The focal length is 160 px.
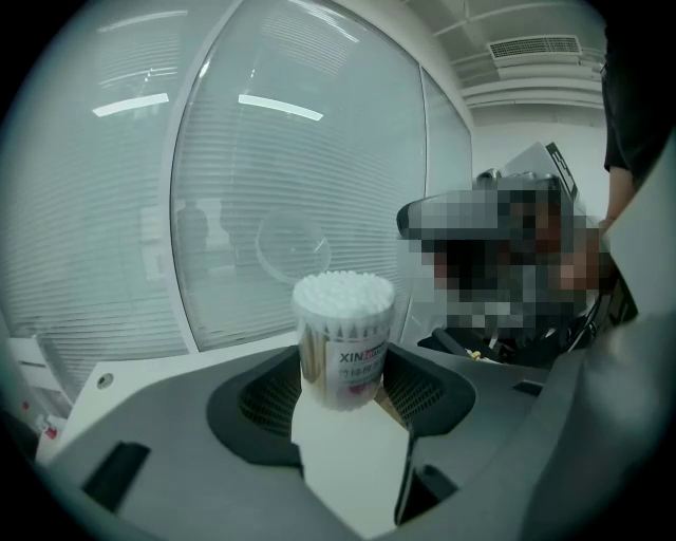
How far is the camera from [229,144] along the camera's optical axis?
1.006 ft

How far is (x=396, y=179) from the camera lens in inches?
25.15

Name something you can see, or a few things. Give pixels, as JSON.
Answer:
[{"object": "container", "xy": [344, 339]}]

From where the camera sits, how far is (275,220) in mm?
431

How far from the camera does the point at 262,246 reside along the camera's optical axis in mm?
431

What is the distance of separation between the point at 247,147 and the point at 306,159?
17.6 centimetres

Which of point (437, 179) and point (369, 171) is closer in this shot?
point (369, 171)

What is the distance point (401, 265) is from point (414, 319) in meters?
0.474

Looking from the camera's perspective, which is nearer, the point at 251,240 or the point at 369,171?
the point at 251,240

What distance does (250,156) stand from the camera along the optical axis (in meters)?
0.348

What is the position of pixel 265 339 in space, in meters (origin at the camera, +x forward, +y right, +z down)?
(0.479, -0.244, 0.233)

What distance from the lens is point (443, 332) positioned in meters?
0.674

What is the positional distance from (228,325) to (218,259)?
20.9 centimetres

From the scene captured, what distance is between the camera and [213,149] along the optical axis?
0.289 m

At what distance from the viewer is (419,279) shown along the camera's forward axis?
36.69 inches

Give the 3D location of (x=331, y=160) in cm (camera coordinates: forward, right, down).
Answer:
(46.7, -2.6, -36.5)

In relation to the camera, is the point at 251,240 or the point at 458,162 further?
the point at 458,162

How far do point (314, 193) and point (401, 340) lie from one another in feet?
3.424
